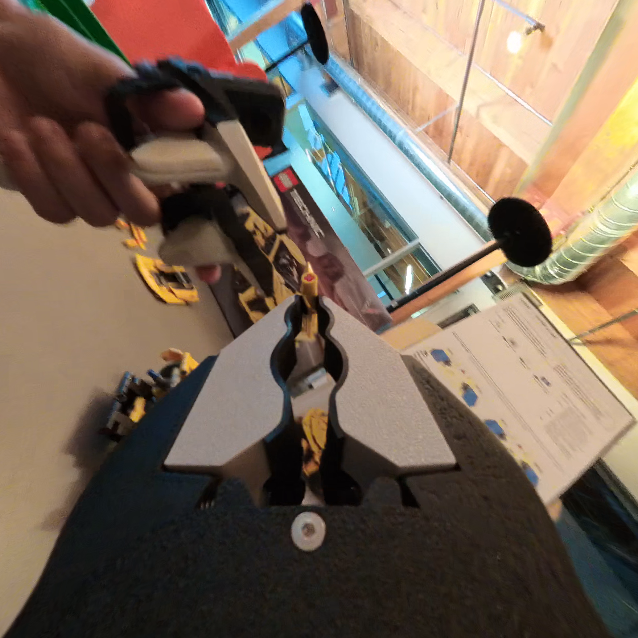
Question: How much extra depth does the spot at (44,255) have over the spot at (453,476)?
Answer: 18.6 cm

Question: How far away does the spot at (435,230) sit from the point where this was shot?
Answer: 412.2 cm

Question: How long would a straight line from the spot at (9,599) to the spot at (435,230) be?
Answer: 455.3 cm

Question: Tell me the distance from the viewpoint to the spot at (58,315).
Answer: 22.5 cm

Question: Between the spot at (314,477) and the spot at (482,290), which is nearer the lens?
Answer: the spot at (314,477)

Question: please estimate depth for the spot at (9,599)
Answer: 11.9 cm

